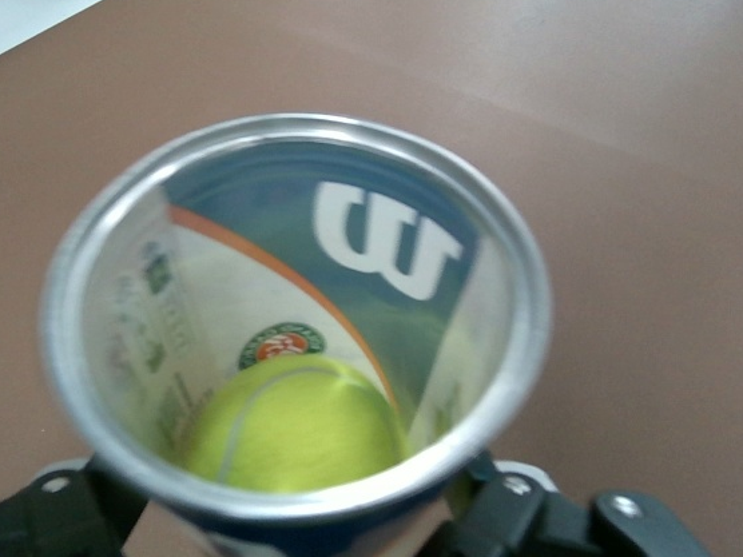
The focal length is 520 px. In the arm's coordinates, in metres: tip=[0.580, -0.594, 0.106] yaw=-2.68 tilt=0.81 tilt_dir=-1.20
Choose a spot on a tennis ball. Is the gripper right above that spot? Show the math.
Tennis ball: pixel (298, 422)
Going straight down, the gripper lands at: (301, 439)
Offset right in the picture ≈ -0.001 m
Offset up in the picture ≈ 0.006 m
Picture right, in the arm's axes = (cos(yaw), sin(yaw)) = (cos(-2.68), sin(-2.68)) = (-0.895, -0.445)
Picture up, in the arm's axes = (-sin(yaw), cos(yaw)) = (0.445, -0.895)
Move = offset right × picture right + offset up × picture up = -0.001 × (-0.895, -0.445) + 0.006 × (0.445, -0.895) = (0.004, -0.005) m
Goal = tip + move = (0.580, -0.594) + (0.004, -0.005) = (0.584, -0.599) m
Distance to move = √(0.004² + (-0.005)²) = 0.006 m
Lined up (within 0.02 m)? 0.006 < 0.02, so yes
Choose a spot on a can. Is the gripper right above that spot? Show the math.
Can: pixel (269, 235)
Going straight down, the gripper lands at: (301, 439)
Offset right in the picture ≈ -0.013 m
Offset up in the picture ≈ 0.048 m
Picture right, in the arm's axes = (cos(yaw), sin(yaw)) = (cos(-2.68), sin(-2.68)) = (-0.895, -0.445)
Picture up, in the arm's axes = (-sin(yaw), cos(yaw)) = (0.445, -0.895)
Move = offset right × picture right + offset up × picture up = -0.013 × (-0.895, -0.445) + 0.048 × (0.445, -0.895) = (0.033, -0.037) m
Goal = tip + move = (0.580, -0.594) + (0.033, -0.037) = (0.613, -0.631) m
Distance to move = √(0.033² + (-0.037)²) = 0.050 m
Lined up (within 0.02 m)? 0.050 ≥ 0.02, so no
